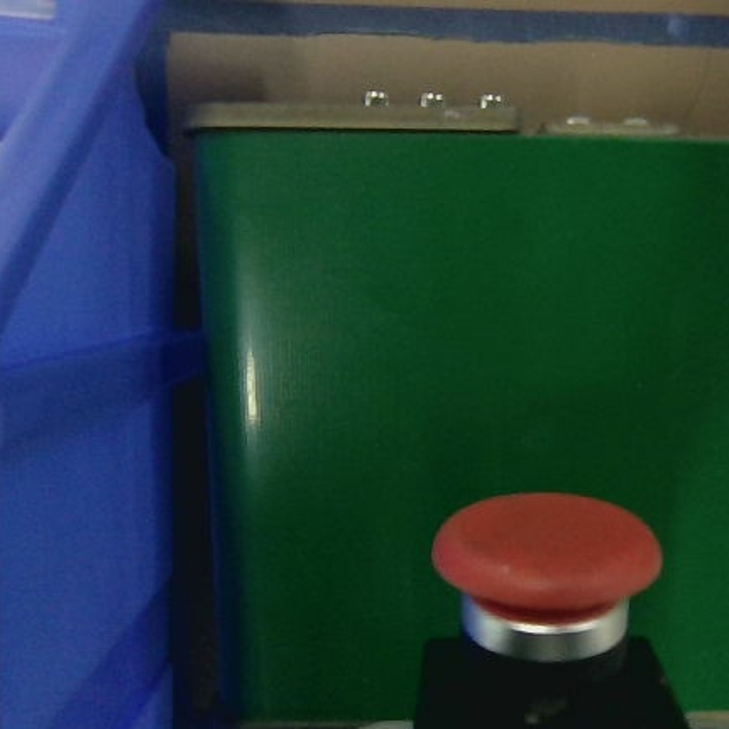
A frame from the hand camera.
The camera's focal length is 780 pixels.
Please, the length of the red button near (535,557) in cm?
4.0
